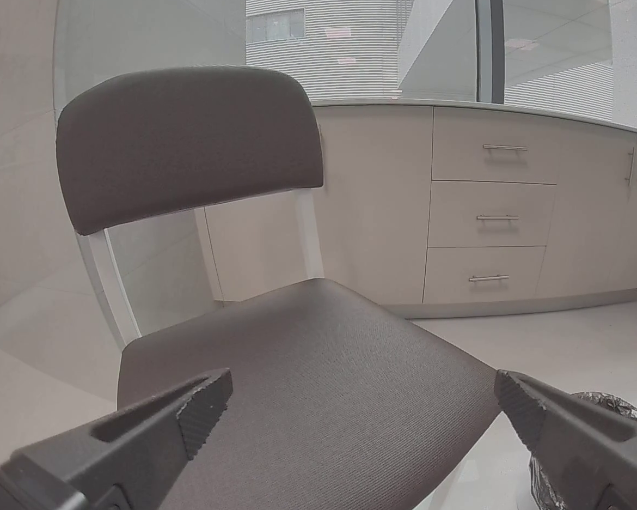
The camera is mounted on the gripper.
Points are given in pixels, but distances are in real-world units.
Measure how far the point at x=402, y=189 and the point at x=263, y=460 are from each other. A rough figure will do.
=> 77 cm
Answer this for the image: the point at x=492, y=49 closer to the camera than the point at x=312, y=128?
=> No
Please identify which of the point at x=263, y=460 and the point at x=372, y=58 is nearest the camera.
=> Going with the point at x=263, y=460.
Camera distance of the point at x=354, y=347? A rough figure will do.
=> That's 33 cm.
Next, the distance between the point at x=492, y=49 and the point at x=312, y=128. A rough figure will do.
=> Estimated: 113 cm.
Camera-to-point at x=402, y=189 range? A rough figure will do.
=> Roughly 81 cm.
